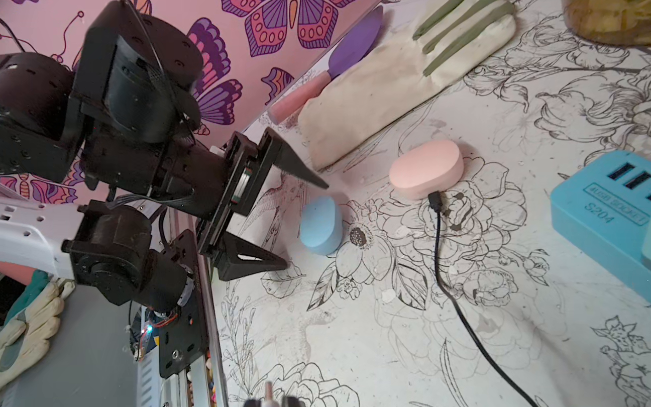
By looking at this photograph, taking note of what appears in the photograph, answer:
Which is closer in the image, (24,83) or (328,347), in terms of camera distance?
(24,83)

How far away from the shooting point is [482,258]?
27.3 centimetres

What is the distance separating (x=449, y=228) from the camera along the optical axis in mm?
298

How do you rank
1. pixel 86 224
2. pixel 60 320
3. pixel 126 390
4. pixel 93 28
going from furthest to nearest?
pixel 60 320
pixel 126 390
pixel 86 224
pixel 93 28

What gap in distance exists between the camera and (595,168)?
0.24m

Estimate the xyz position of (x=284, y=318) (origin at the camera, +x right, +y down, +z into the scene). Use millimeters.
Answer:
(-43, 107, 327)

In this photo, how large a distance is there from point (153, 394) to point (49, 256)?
0.607 feet

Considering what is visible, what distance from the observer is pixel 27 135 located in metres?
0.19

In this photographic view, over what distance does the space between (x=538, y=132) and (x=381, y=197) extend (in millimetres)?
131

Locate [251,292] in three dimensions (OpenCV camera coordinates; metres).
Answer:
(-0.084, 0.094, 0.366)

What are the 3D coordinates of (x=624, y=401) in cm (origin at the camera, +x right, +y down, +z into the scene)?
(15.2, 9.7, 19.9)

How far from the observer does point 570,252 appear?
24.9 centimetres

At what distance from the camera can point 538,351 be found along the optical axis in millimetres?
226

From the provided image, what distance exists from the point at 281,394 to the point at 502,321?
17.8cm

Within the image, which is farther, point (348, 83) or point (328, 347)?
point (348, 83)

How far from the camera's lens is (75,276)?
0.975 feet

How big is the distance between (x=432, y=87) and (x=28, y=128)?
1.203ft

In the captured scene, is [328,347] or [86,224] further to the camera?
[86,224]

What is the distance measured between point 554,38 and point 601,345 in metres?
0.26

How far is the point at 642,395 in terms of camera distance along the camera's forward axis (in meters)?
0.20

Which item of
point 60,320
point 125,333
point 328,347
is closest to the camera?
point 328,347

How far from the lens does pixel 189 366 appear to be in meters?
0.35

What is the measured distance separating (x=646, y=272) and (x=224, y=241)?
0.29 m
